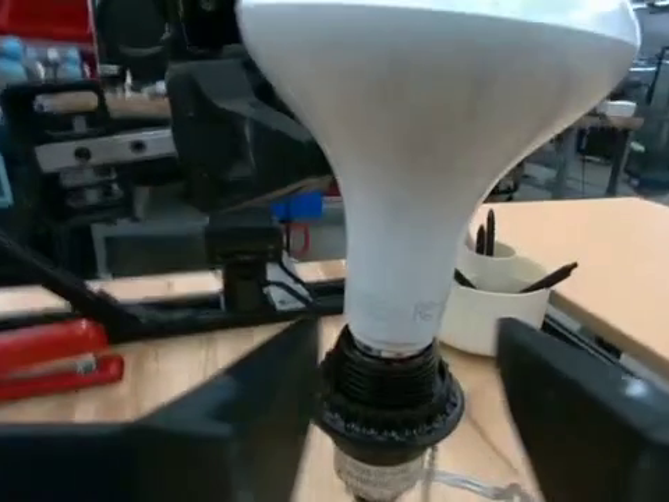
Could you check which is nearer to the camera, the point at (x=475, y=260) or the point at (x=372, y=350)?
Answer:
the point at (x=372, y=350)
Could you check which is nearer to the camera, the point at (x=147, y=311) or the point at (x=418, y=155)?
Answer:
the point at (x=418, y=155)
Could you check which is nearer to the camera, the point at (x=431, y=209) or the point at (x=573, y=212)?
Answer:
the point at (x=431, y=209)
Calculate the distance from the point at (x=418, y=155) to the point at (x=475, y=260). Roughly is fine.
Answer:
16 inches
